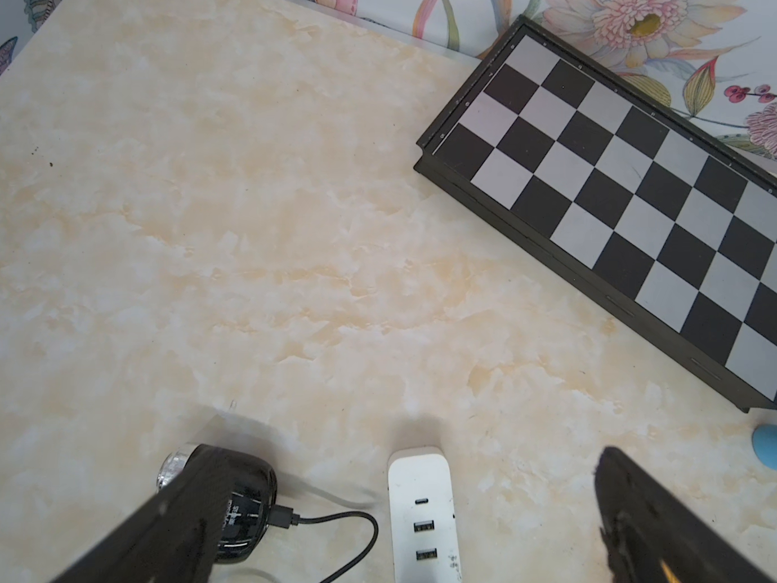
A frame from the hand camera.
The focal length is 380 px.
<question>Find the left/right offset of the white power strip relative to the tips of the gripper.</question>
<answer>4 mm to the right</answer>
<question>How far is the corded black shaver from the fingertips, broken down into sideways, up-down and forward-back?</question>
<answer>101 mm to the left, 133 mm down and 83 mm forward</answer>
<question>In the tool frame, where vertically is the white power strip compared with the gripper's line of pointing?</question>
<answer>150 mm down</answer>
<question>how much further forward from fingertips to the white power strip</question>
<answer>Around 80 mm</answer>
